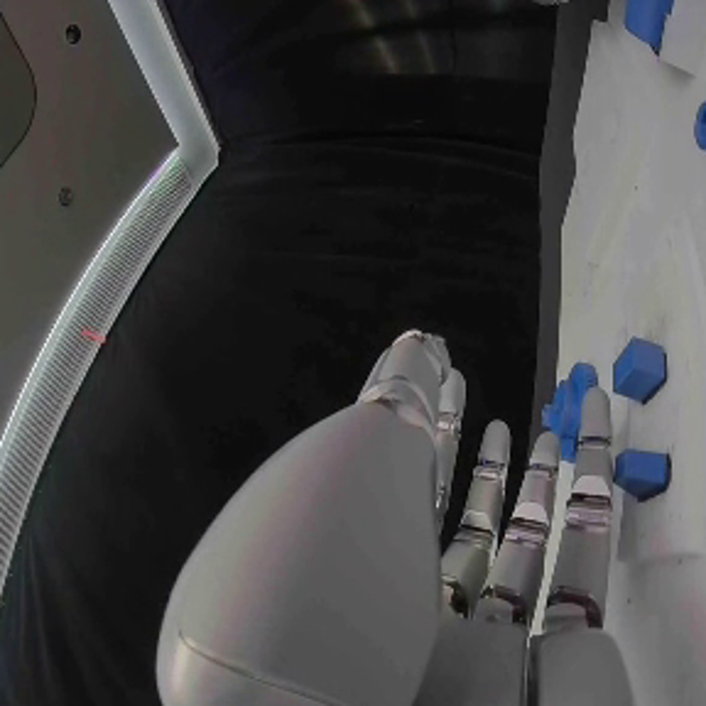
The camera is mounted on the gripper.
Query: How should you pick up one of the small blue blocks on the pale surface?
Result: Pinch it gently by two opposite sides between your thumb and a finger, then lift it straight up.
Query: Need to know how much deeper the surface at (94, 207) is than the point at (638, 371). Measure in m.
Result: 0.947 m.
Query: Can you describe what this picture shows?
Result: Your grey robotic hand reaches forward beside a pale surface holding several blue pieces, with black fabric in the middle and a grey panel with a light, ribbed edge on the left.
Query: Give the depth of the surface at (285, 55) relative to the camera. Measure in m.
Result: 1.026 m.
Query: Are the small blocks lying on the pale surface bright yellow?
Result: No, the small blocks on the pale surface are blue.
Query: How much larger is the depth of the surface at (324, 91) than that of the surface at (599, 253)? Measure in m.
Result: 0.902 m.
